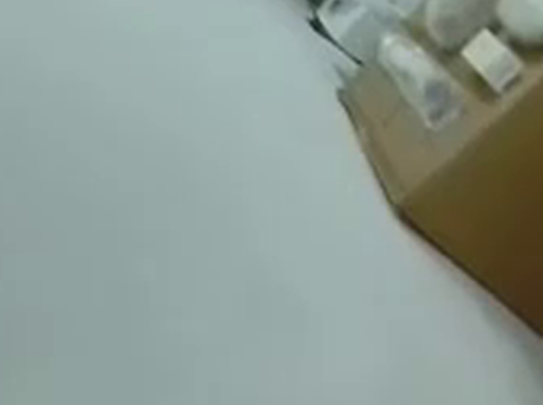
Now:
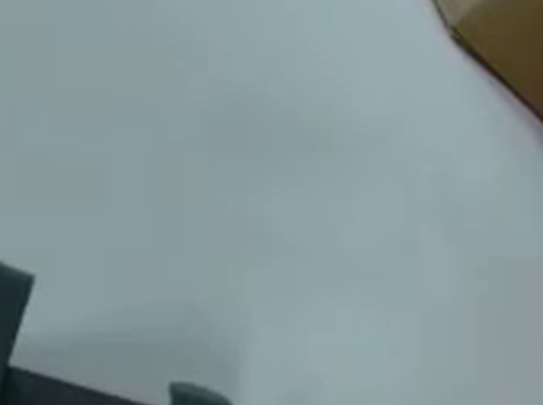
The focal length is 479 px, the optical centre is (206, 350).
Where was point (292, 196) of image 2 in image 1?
out of view
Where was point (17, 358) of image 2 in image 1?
out of view
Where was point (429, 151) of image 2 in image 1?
[391, 366]
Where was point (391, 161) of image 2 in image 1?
[357, 392]
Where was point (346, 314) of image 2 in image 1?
out of view
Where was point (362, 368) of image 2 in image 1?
out of view
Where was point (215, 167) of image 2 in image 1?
out of view
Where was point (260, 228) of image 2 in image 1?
out of view
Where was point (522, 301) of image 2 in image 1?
out of view
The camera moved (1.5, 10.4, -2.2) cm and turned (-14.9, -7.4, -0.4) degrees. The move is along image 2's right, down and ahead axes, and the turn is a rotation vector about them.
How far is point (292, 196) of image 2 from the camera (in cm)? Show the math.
Same point in image 1: out of view, so can't triangulate
Depth ~ 31.0 cm
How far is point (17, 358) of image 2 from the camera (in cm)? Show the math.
Same point in image 1: out of view, so can't triangulate
Depth ~ 19.5 cm
